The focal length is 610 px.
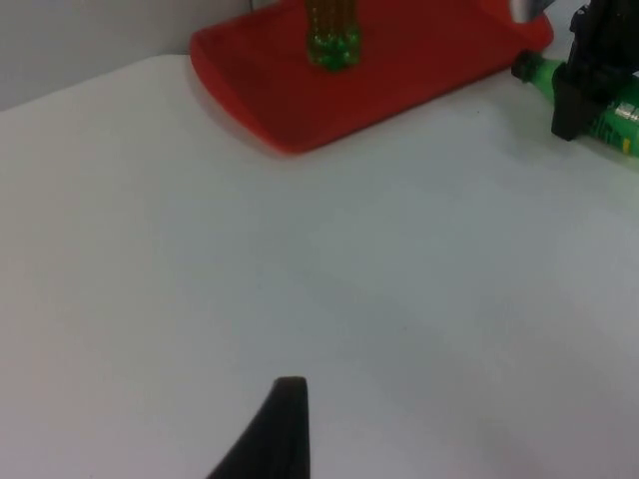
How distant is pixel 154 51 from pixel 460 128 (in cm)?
37.4

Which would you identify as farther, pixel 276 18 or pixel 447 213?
pixel 276 18

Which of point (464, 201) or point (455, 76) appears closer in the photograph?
point (464, 201)

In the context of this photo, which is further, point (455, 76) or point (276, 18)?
point (276, 18)

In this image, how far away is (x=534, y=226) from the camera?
52.9 centimetres

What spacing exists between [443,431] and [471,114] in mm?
346

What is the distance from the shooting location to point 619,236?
20.30 inches

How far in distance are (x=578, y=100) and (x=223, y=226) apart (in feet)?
1.111

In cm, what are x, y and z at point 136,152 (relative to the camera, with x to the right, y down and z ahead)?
(-19.0, -10.0, 62.6)

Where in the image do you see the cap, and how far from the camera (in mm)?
(524, 68), 608 mm

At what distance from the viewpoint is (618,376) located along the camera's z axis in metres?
0.434

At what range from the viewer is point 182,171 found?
603 millimetres

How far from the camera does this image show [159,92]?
0.690 meters

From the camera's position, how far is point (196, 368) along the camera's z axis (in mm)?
459

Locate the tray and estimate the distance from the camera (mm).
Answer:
(291, 109), 648 mm

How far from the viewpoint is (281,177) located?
0.589 meters

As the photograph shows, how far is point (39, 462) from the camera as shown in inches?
16.52

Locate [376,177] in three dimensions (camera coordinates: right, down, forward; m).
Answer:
(0.051, -0.070, 0.580)

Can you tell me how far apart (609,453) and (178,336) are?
0.315 meters
